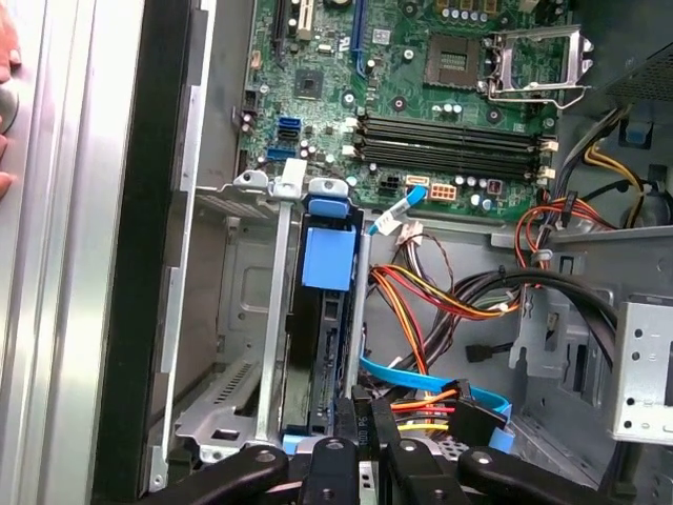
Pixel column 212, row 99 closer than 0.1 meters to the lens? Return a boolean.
False
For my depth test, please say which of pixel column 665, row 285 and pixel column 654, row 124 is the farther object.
I'd go with pixel column 654, row 124.
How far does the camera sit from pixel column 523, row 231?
I'd say 0.333 meters.
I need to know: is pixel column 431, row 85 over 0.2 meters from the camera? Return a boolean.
True
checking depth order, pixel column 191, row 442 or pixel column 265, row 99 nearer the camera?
Pixel column 191, row 442 is in front.
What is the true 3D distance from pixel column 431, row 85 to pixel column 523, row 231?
Estimated: 0.137 meters.
